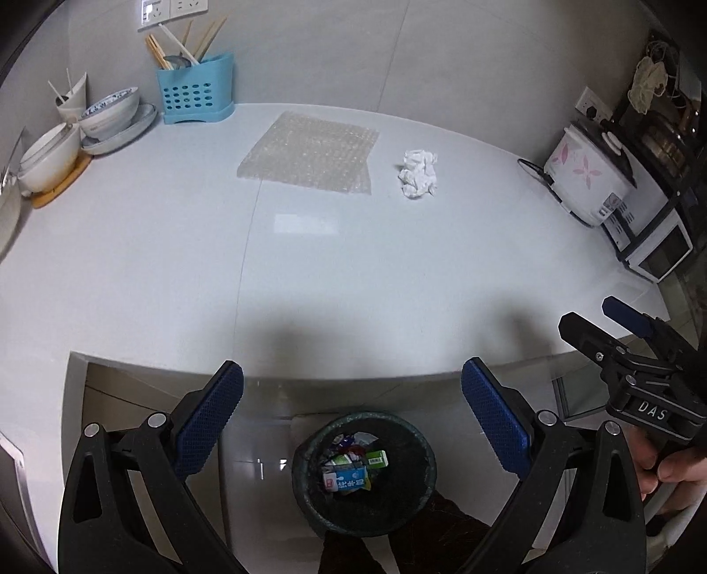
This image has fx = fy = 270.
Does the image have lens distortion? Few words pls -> Yes, strong wide-angle curvature
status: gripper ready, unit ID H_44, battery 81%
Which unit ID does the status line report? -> The unit ID is H_44.
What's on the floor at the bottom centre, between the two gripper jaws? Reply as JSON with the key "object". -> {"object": "trash bin"}
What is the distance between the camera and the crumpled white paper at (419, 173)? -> Around 0.35 m
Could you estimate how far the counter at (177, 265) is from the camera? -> Around 0.24 m
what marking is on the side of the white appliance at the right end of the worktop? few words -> Pink flower design
